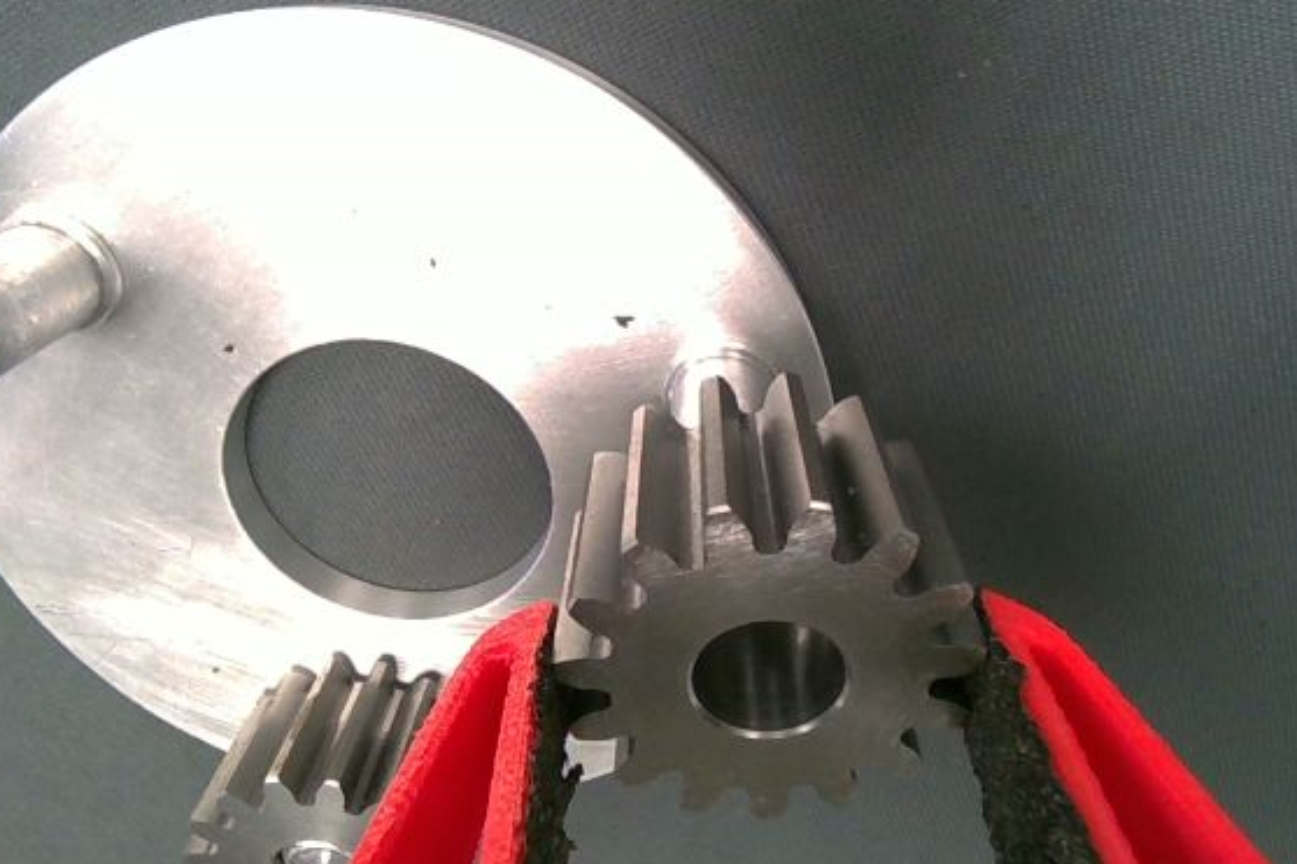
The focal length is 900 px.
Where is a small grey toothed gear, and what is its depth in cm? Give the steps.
Location: (771, 643)
Opposite edges: (633, 427), (849, 790)
Size in the image = √((849 − 633)² + (790 − 427)²) = 422 px
True size ≈ 4.3 cm
Depth = focal length × true size ÷ size in the image = 900 × 4.3 ÷ 422 = 9.2 cm
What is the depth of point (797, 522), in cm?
7.7
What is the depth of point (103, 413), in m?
0.130
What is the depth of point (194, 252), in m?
0.118
